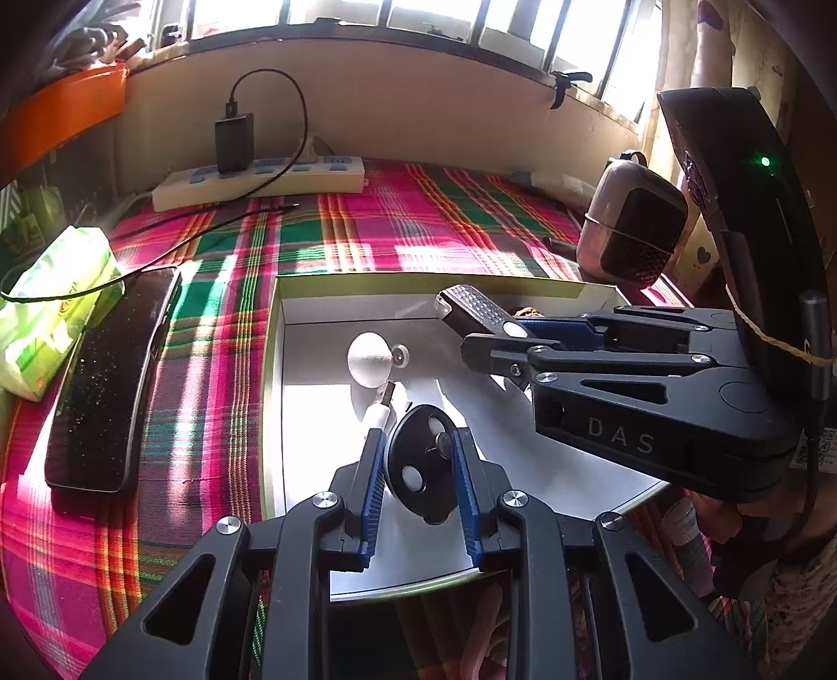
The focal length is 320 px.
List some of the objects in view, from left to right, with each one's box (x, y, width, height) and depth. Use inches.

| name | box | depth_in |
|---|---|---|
| white power strip | [152, 156, 213, 56] | 11.7 |
| black power adapter | [215, 101, 39, 73] | 9.7 |
| shallow white box | [261, 273, 401, 327] | 5.7 |
| white ball | [347, 332, 45, 57] | 5.8 |

